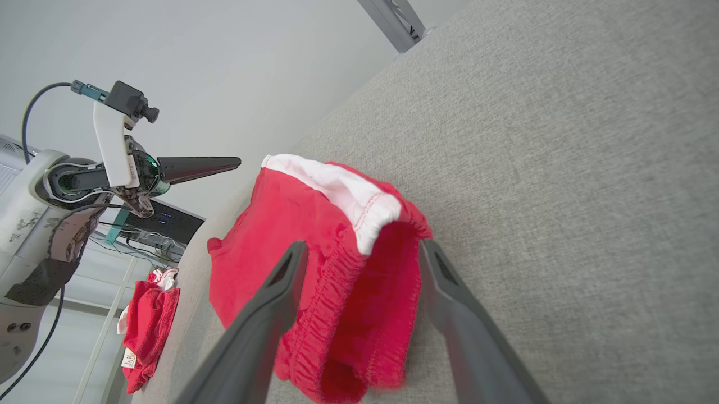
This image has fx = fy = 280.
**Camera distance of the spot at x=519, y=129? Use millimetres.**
Its depth is about 147mm.

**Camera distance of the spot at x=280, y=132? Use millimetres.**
Its depth is about 745mm.

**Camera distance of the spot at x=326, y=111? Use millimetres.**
Its depth is about 687mm.

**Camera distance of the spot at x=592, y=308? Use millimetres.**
Its depth is about 94mm.

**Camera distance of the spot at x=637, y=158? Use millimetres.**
Its depth is about 104mm.

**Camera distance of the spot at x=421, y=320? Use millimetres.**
Its depth is about 133mm.

